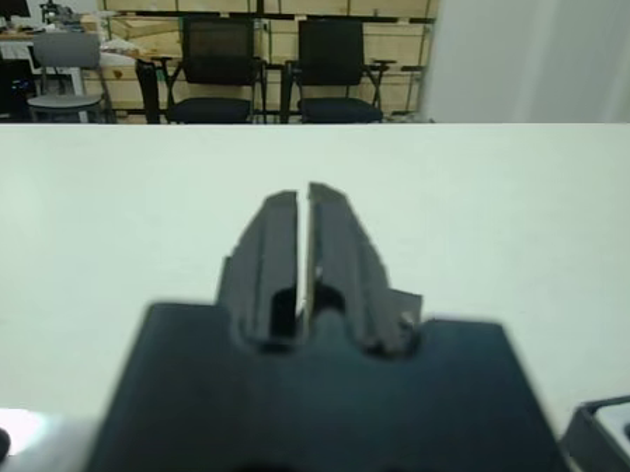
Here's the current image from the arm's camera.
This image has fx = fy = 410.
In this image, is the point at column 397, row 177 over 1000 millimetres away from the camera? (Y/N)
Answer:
N
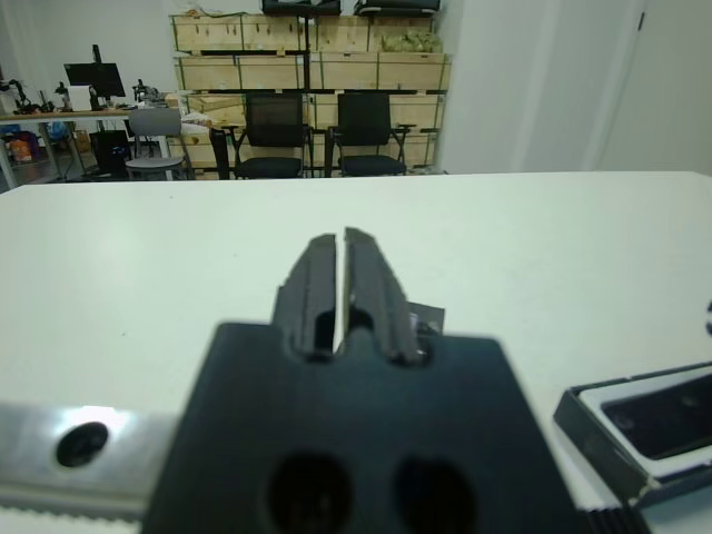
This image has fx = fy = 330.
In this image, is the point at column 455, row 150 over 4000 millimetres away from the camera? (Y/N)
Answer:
N
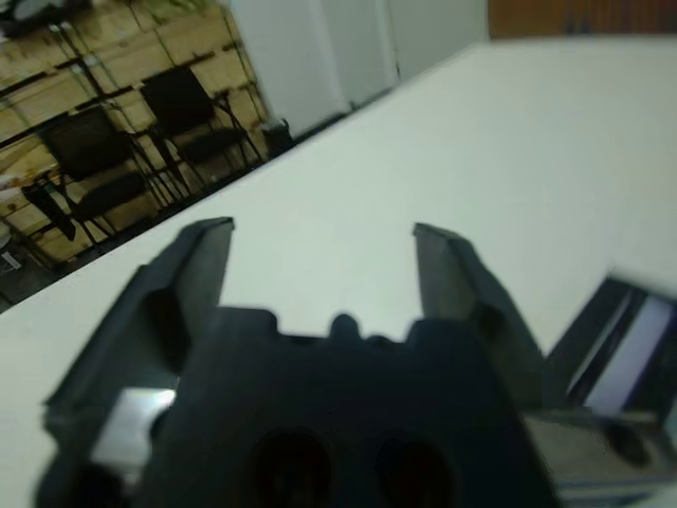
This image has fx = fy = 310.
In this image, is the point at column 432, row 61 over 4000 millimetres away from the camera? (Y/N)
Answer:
N
